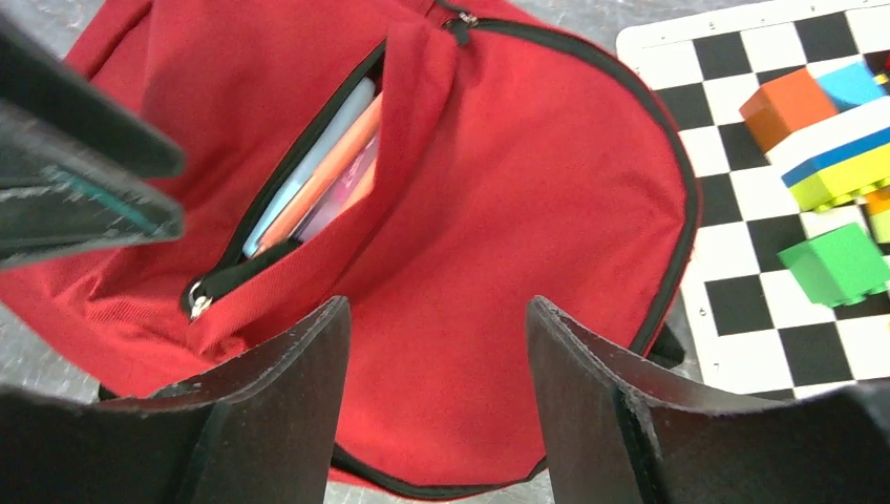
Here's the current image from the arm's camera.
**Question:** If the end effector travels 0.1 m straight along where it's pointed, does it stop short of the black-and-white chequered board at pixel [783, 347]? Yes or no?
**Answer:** no

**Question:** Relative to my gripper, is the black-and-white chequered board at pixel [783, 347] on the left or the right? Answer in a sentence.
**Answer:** To bring the tool in line with the black-and-white chequered board at pixel [783, 347], nudge it right.

